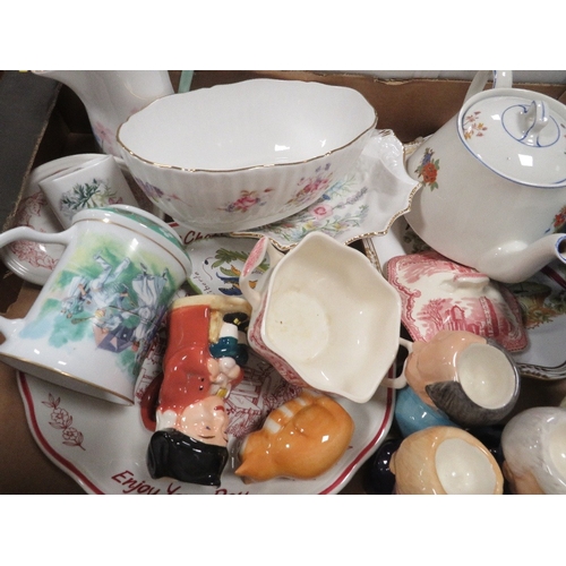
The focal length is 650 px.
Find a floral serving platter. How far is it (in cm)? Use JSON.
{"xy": [127, 438], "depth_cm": 43.0}
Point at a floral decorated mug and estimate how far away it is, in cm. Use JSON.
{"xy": [86, 188], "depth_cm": 44.0}
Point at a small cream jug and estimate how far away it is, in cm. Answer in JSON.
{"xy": [112, 96], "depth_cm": 44.8}
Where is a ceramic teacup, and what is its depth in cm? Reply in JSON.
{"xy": [322, 316], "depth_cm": 44.4}
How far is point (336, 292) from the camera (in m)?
0.446
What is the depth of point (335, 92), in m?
0.481
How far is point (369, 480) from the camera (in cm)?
43.5
